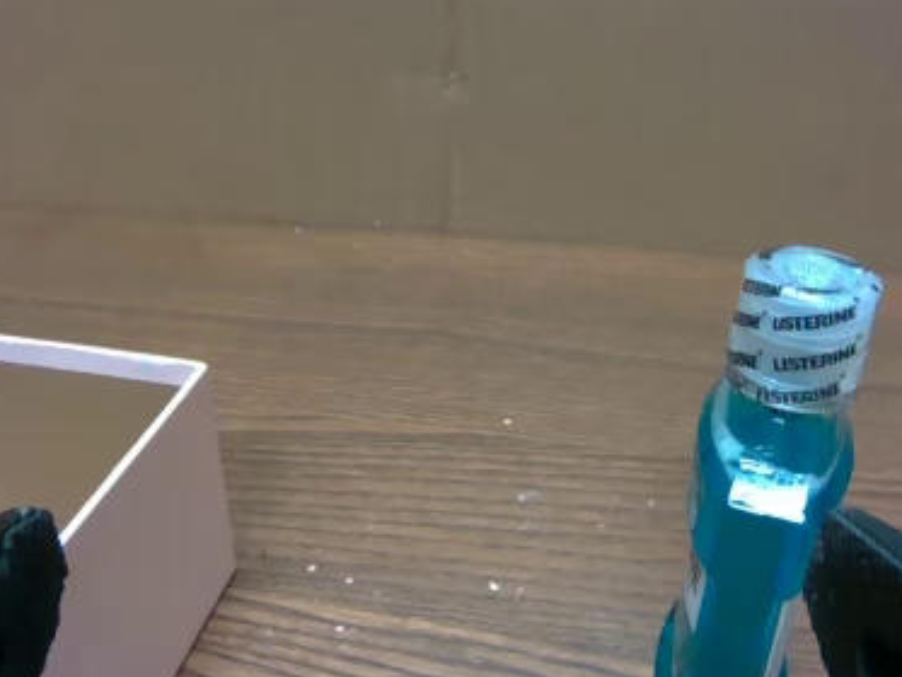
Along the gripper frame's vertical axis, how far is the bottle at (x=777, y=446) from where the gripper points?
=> Down by 5.1cm
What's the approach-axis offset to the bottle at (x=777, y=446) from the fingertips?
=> About 8.8cm
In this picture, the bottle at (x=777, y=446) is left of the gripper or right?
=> Right
